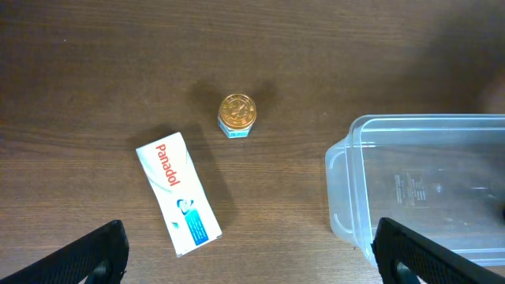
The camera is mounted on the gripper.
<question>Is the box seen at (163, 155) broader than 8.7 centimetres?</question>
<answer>no</answer>
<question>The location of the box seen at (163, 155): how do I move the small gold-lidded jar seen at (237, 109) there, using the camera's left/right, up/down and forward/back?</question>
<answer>left 8.0 centimetres; down 4.9 centimetres; forward 0.3 centimetres</answer>
